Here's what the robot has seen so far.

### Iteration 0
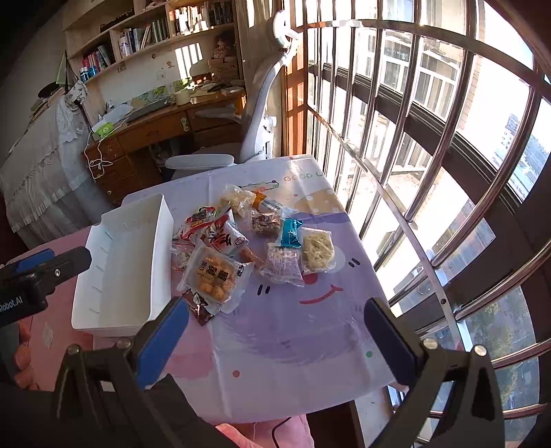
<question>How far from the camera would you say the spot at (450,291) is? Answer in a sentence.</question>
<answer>It's roughly 27.7 cm from the lens.</answer>

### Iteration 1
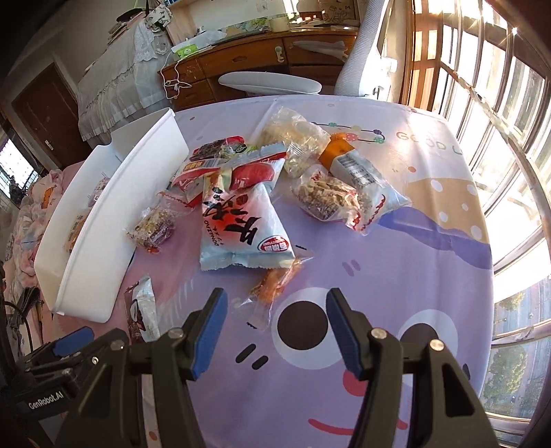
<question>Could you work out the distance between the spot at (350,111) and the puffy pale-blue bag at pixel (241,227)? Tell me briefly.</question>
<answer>About 27.4 cm apart.</answer>
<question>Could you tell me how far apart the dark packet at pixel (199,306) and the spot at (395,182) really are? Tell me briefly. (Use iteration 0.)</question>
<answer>About 50.5 cm apart.</answer>
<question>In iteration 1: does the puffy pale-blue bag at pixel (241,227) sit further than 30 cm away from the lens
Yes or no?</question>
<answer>No</answer>

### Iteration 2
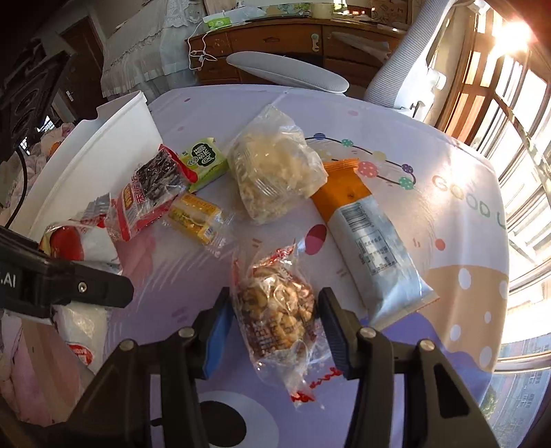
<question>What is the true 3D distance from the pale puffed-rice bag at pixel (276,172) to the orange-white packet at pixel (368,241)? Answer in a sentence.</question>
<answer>They're about 7.2 cm apart.</answer>
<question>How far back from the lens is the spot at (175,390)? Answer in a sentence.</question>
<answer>The camera is 4.5 cm from the spot at (175,390).</answer>
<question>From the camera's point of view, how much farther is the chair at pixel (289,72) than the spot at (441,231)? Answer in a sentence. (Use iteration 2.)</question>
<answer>Depth difference is 12.4 cm.</answer>

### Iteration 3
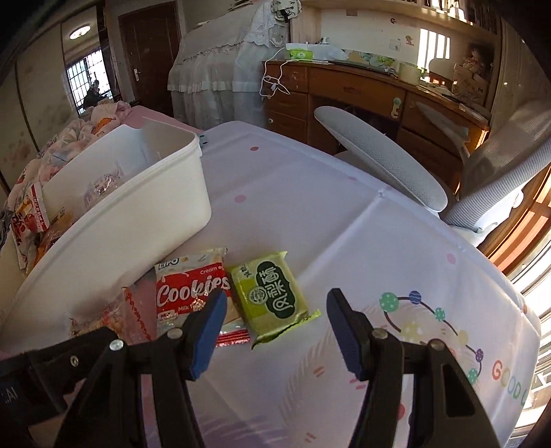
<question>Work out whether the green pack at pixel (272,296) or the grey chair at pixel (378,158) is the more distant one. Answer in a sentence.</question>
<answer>The grey chair is deeper.</answer>
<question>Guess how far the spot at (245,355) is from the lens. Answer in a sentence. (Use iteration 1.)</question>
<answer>It's roughly 15.3 cm from the lens.</answer>

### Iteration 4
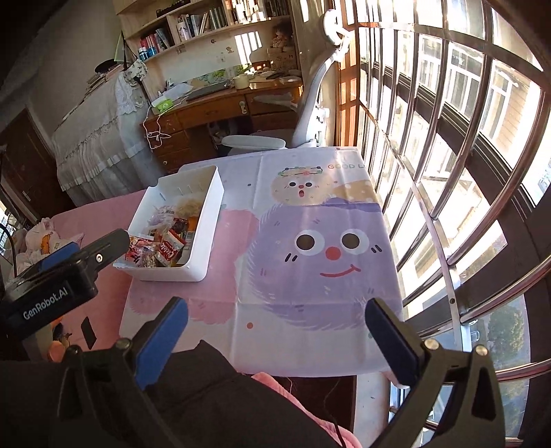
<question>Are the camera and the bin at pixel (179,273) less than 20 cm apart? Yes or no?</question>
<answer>No</answer>
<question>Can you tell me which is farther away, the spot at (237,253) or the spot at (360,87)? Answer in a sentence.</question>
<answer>The spot at (360,87) lies farther out.</answer>
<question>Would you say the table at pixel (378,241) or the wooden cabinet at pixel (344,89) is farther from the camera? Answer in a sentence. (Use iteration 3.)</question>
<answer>The more distant is the wooden cabinet.</answer>
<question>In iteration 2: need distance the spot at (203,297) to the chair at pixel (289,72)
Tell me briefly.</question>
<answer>Estimated: 33.6 cm.</answer>
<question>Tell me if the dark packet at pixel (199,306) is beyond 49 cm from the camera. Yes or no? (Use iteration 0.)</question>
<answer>No</answer>
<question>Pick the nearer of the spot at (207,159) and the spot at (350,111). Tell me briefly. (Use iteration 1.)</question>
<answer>The spot at (207,159), I think.</answer>
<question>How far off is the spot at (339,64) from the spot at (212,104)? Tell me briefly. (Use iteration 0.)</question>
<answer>About 75.9 cm.</answer>
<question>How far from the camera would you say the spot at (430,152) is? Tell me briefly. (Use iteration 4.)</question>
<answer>Roughly 34.9 cm from the viewpoint.</answer>
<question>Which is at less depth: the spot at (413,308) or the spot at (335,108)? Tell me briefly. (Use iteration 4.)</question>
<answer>Closer: the spot at (413,308)</answer>
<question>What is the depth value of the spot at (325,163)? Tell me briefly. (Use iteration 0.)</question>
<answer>80.2 cm from the camera.</answer>
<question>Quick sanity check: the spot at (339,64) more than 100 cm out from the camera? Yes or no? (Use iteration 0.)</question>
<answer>No</answer>
